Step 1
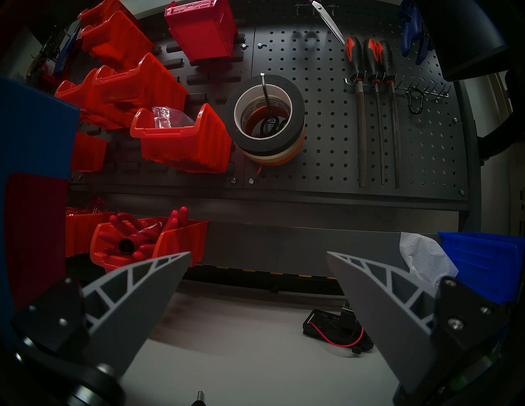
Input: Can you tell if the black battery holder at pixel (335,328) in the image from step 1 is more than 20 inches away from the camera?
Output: no
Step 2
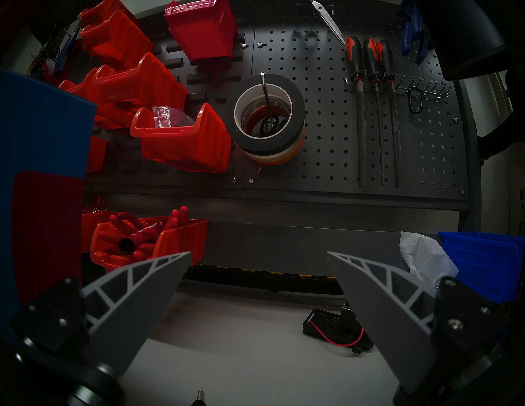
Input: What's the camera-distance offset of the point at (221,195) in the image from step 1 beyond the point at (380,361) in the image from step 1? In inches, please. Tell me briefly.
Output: Something like 8 inches.
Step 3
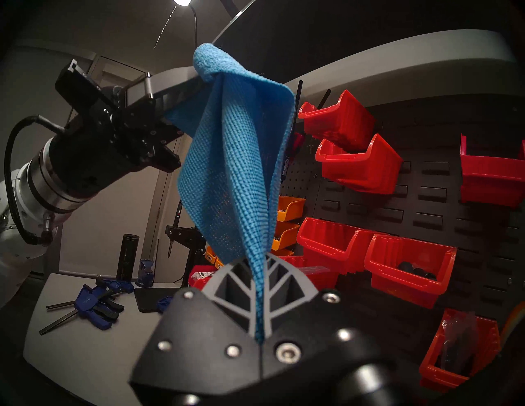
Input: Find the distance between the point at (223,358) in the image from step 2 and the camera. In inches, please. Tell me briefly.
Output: Close to 9 inches.
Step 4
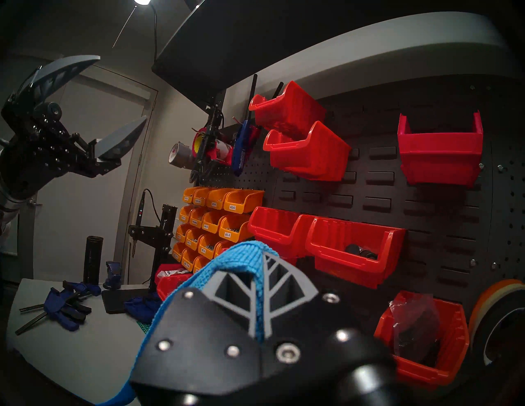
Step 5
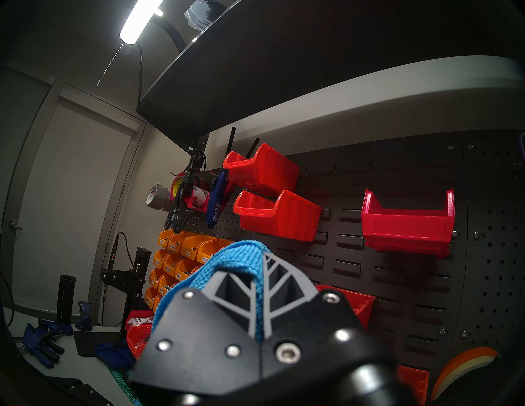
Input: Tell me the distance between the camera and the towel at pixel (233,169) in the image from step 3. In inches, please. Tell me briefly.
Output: The depth is 4 inches.
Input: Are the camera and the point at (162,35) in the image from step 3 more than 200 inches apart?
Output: no
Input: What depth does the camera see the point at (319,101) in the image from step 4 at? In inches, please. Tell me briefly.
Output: Close to 19 inches.
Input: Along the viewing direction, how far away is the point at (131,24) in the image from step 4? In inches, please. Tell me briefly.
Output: About 63 inches.
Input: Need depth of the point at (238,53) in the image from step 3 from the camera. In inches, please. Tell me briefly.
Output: Close to 24 inches.
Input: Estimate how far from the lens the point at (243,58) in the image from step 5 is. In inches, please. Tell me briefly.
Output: 18 inches.
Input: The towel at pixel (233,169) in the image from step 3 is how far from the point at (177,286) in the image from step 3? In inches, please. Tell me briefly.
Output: The distance is about 34 inches.
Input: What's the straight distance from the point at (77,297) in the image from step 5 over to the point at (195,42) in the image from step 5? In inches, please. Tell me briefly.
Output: About 97 inches.
